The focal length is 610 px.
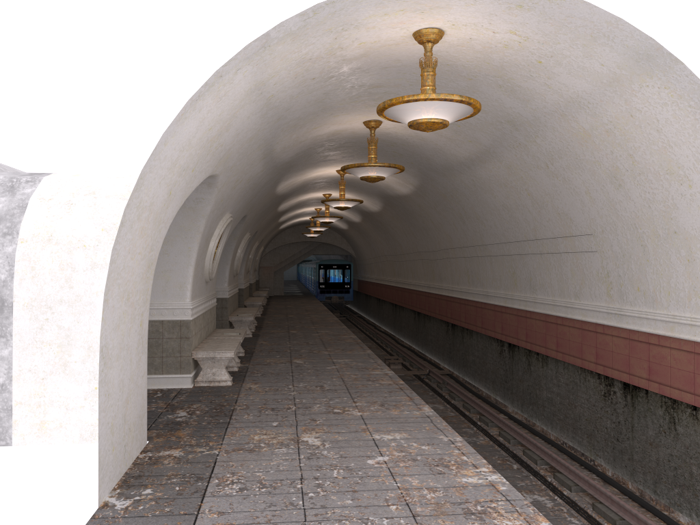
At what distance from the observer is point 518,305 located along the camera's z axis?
433 inches

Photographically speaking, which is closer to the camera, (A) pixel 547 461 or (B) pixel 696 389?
(B) pixel 696 389

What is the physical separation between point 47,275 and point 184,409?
239 centimetres

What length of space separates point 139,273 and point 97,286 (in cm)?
89

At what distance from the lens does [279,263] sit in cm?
3489

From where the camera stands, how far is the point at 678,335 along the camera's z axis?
21.5ft

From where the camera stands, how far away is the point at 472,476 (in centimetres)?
504

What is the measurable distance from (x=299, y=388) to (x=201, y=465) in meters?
3.36

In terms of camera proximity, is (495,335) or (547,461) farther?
(495,335)

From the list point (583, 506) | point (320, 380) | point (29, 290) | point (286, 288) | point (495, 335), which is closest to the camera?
point (29, 290)

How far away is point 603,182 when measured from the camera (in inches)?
285

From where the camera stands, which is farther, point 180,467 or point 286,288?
point 286,288

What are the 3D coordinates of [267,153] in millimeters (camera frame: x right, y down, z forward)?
(-1232, -1631, 9069)

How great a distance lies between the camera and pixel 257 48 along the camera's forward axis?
4.73 m

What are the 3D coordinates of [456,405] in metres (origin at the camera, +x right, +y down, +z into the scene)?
(2.13, 2.86, 12.16)

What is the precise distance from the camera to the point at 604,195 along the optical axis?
7.37 m

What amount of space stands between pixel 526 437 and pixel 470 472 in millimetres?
4318

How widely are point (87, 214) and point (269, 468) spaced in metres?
3.18

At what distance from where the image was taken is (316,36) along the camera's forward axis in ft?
17.3

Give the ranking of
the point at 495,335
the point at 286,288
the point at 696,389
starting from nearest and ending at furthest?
the point at 696,389
the point at 495,335
the point at 286,288

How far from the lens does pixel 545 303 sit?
32.3 ft

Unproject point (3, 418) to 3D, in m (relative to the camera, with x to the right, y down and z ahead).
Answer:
(-3.36, 1.51, 5.88)

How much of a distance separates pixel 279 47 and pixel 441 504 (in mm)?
3830
